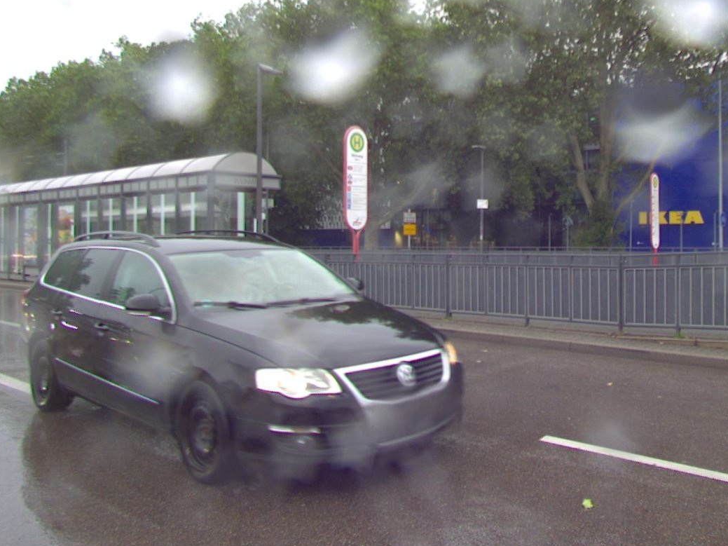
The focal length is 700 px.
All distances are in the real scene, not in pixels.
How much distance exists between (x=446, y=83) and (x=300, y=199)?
1940 centimetres

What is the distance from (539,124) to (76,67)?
48.6 meters

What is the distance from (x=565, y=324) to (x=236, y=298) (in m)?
4.67

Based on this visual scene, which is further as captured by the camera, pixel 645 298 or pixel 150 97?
pixel 150 97

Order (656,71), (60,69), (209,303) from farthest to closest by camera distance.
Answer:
1. (60,69)
2. (656,71)
3. (209,303)

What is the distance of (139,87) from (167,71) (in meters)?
10.7

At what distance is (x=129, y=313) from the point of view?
510 centimetres

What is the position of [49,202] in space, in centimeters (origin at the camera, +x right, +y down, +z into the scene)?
(-941, -211, 2254)

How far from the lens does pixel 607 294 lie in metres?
8.41

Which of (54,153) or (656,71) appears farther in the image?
(54,153)

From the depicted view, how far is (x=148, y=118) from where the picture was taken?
54616 millimetres

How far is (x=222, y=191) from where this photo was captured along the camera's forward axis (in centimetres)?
1829

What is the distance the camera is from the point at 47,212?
22.0 metres

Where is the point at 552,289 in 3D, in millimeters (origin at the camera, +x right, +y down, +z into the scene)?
(2495, 214, 9025)

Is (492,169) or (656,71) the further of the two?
(492,169)

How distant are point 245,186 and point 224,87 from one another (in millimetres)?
25791

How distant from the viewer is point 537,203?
5435 centimetres

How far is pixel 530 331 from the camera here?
29.6 ft

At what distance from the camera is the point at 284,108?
41.2 metres

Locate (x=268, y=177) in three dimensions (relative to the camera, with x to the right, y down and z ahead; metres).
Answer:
(-2.13, -2.12, 16.21)

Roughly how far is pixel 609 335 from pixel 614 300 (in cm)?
42

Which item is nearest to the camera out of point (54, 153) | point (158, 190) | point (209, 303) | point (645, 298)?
point (209, 303)

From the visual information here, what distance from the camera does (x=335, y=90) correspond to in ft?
123
